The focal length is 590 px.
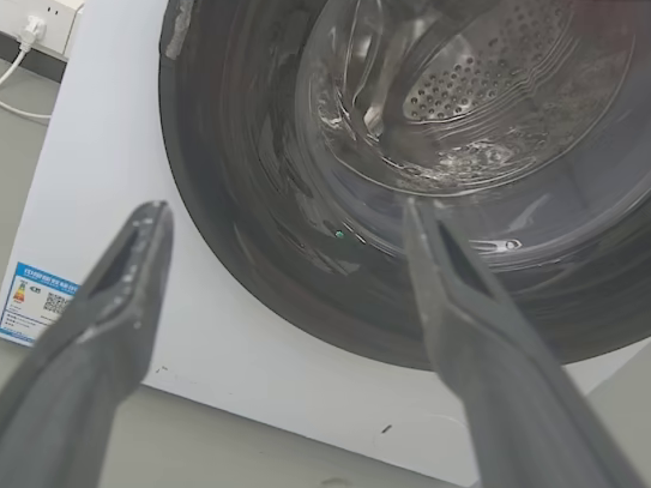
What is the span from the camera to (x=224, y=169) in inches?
18.45

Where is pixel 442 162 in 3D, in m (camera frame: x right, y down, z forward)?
(0.108, -0.076, 0.545)

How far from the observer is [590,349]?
55.5 centimetres

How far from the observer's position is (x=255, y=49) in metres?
0.417

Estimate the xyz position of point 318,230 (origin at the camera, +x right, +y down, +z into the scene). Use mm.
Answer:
(-7, -12, 523)

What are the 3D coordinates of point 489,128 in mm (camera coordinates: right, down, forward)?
(147, -103, 523)

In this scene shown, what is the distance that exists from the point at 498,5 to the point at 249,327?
1.292 feet

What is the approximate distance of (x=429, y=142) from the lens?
53.0 cm

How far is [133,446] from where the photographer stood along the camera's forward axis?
2.186 feet

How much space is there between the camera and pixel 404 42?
18.38 inches

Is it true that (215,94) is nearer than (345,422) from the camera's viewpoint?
Yes

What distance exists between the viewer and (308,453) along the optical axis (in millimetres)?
771

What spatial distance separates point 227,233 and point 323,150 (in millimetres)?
109

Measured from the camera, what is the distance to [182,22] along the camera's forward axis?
0.384 meters

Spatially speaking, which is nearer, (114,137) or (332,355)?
(114,137)

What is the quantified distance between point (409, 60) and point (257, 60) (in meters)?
0.134

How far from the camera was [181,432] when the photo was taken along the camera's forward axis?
708 mm

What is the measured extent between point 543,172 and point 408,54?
0.570ft

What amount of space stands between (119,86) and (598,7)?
377 mm

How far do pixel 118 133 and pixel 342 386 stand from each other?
380 mm

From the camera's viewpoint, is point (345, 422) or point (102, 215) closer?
point (102, 215)
